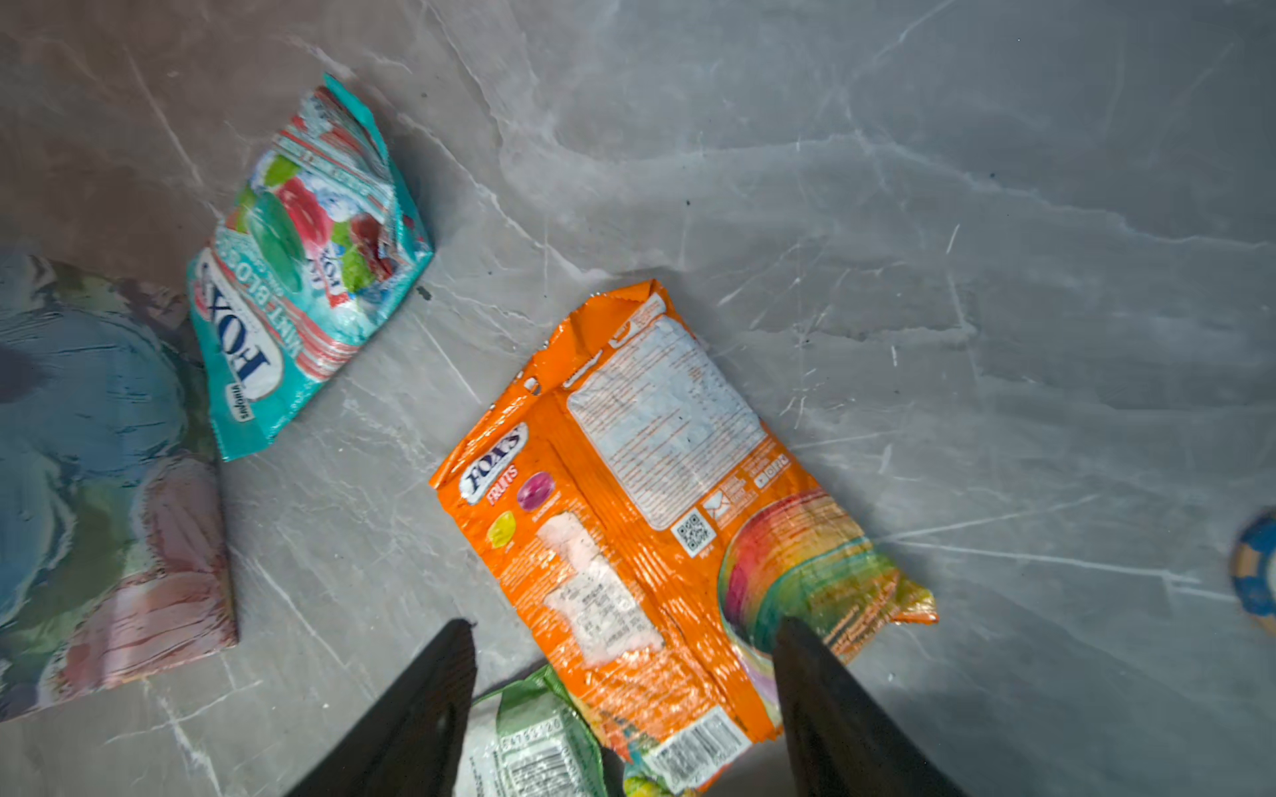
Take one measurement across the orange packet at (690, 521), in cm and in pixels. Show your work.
Real span ≈ 11.6 cm
Edges: (543, 650), (781, 443)
Apparent span = √((781 − 543)² + (650 − 443)²) = 315 px
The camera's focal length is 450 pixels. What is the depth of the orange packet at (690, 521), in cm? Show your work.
Depth = focal length × real span / apparent span = 450 × 11.6 / 315 = 16.6 cm
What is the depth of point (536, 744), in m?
0.18
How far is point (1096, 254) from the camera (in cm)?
16.0
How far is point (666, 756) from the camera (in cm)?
15.6
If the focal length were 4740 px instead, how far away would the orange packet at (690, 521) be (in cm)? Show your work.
Depth = focal length × real span / apparent span = 4740 × 11.6 / 315 = 174.6 cm
